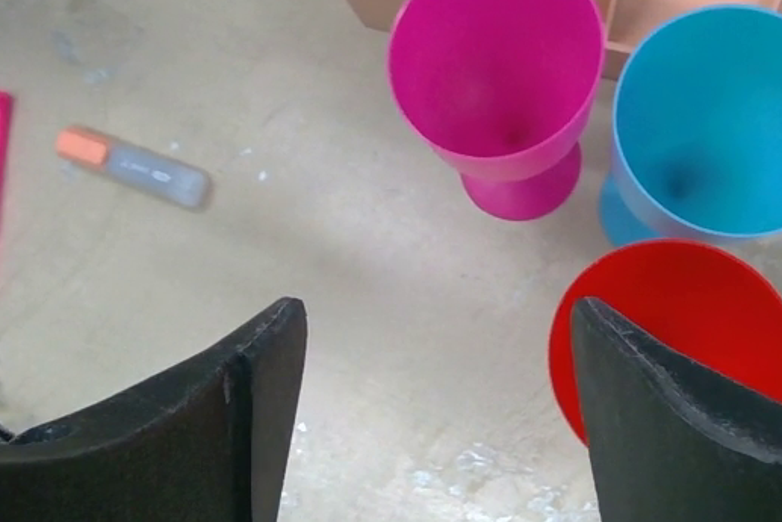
[request] If this photo were printed across a two-page spread, which page would the red bowl at (x=679, y=285) be on, right or left?
[reply] right
[request] Would shifting the gripper to the right, as the camera sees it, shrink its sideways misalignment with the highlighter at (x=150, y=171)?
[reply] no
